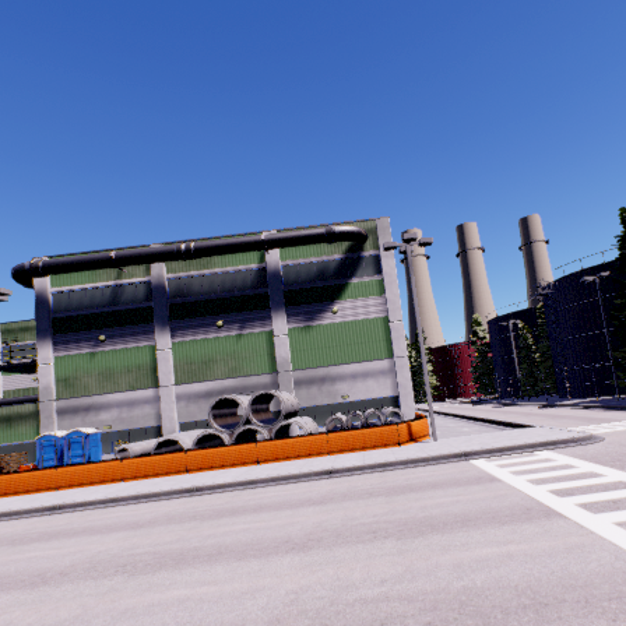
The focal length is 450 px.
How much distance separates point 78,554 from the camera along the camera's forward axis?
10519 mm

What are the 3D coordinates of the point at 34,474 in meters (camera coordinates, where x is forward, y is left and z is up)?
(21.88, 12.73, -7.59)

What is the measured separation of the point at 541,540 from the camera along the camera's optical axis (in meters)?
6.73

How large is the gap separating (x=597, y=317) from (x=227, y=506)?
129 feet

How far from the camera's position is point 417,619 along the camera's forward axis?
16.2 feet

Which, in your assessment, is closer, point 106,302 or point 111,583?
point 111,583

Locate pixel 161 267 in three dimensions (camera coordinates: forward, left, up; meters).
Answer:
(33.01, 10.29, 2.98)

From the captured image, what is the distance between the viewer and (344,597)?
19.3 feet

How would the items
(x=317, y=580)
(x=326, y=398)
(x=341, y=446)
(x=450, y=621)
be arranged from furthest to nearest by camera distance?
(x=326, y=398) → (x=341, y=446) → (x=317, y=580) → (x=450, y=621)

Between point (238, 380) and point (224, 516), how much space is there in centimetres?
1909

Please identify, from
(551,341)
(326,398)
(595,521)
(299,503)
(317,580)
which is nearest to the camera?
(317,580)

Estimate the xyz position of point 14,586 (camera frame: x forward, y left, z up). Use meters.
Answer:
(8.85, 5.61, -5.23)

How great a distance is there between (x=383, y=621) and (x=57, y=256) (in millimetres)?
35086

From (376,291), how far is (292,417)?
412 inches

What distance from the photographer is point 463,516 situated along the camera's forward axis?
343 inches

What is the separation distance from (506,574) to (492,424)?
2464 centimetres

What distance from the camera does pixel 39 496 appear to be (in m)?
20.3

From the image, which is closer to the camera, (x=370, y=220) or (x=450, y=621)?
(x=450, y=621)

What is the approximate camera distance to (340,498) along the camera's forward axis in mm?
12259

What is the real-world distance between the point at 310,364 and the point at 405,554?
77.7ft

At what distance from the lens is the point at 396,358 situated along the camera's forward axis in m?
29.9

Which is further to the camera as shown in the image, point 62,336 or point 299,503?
point 62,336

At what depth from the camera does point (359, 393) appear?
30.0 metres
